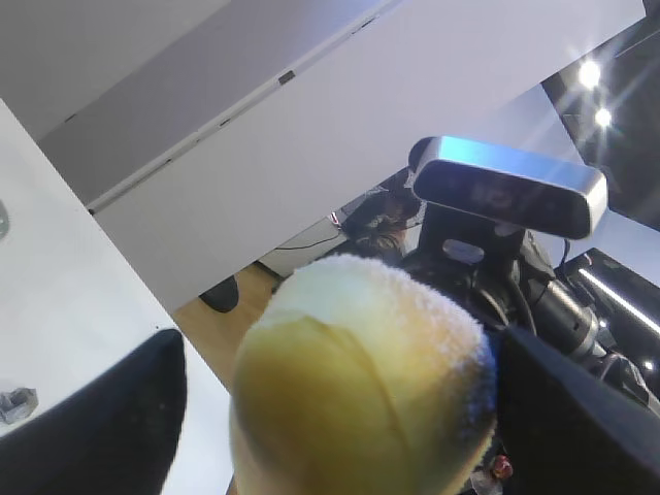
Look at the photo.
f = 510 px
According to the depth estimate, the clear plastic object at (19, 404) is 41.5 centimetres from the camera.
